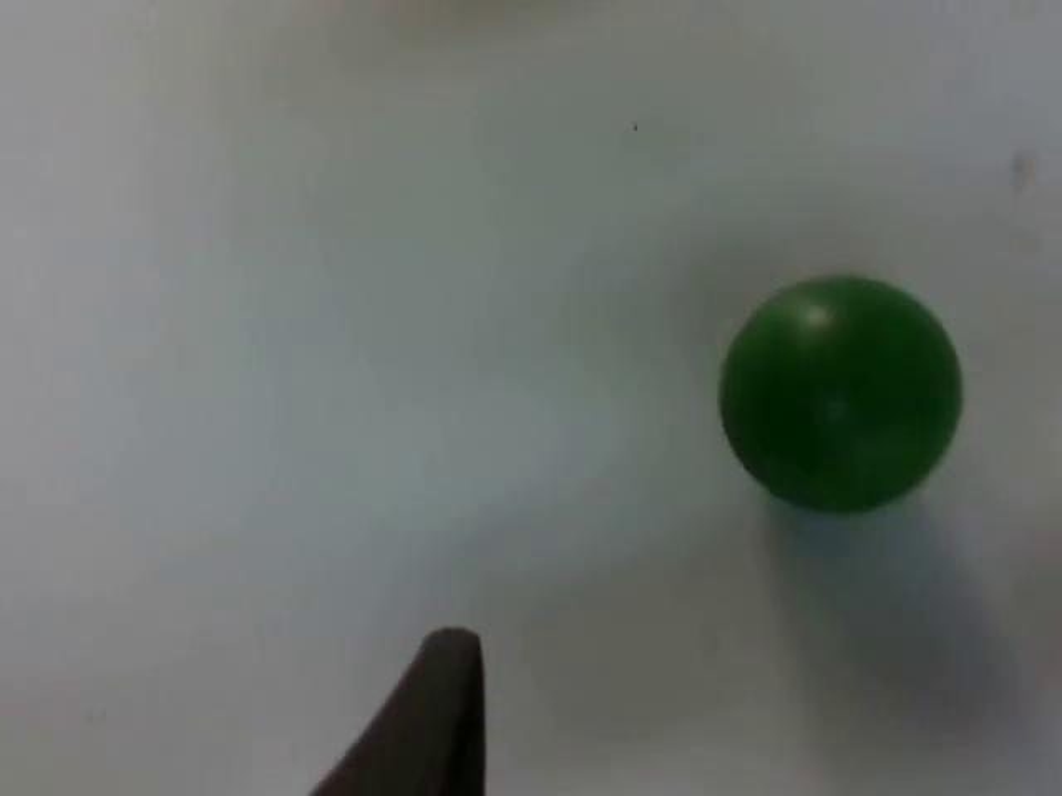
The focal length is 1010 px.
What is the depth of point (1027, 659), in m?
0.209
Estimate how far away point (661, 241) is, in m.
0.229
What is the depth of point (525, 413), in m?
0.217
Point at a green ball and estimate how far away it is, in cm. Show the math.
Location: (842, 380)
Edges: (841, 277), (841, 511)
Apparent size = 511 - 277 = 234 px
True size ≈ 4.2 cm
Distance = focal length * true size / apparent size = 1010 * 4.2 / 234 = 18.1 cm
